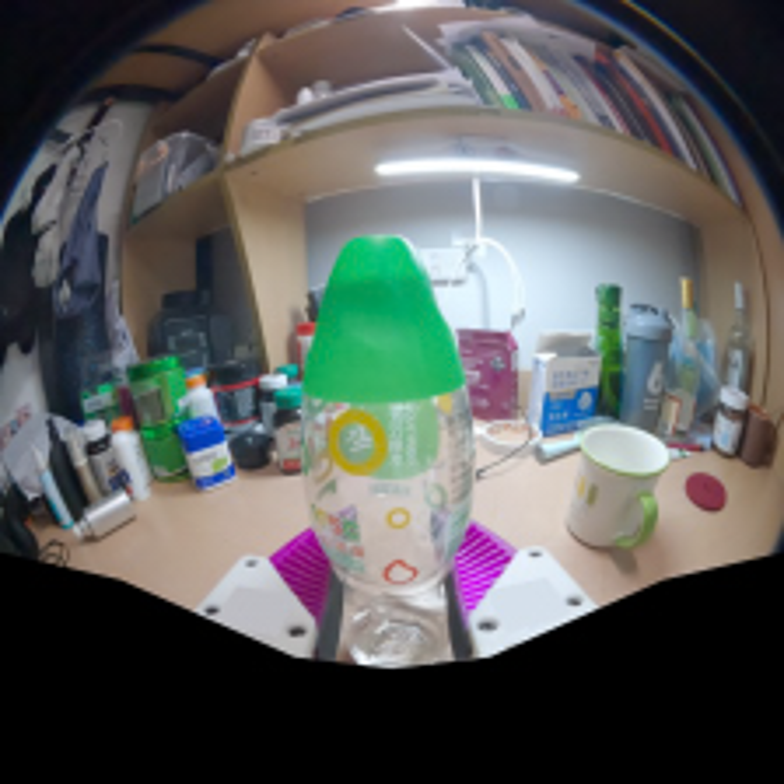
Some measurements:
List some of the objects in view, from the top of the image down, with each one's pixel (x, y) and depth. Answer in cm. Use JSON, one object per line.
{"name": "gray shaker bottle", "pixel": [645, 330], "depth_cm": 32.7}
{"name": "green glass bottle", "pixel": [607, 334], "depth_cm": 42.7}
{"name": "blue and white box", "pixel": [565, 372], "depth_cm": 41.4}
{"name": "green plastic container", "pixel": [159, 386], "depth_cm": 31.0}
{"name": "green plastic container", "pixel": [166, 456], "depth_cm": 33.2}
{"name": "white mug", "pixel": [621, 467], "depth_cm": 24.6}

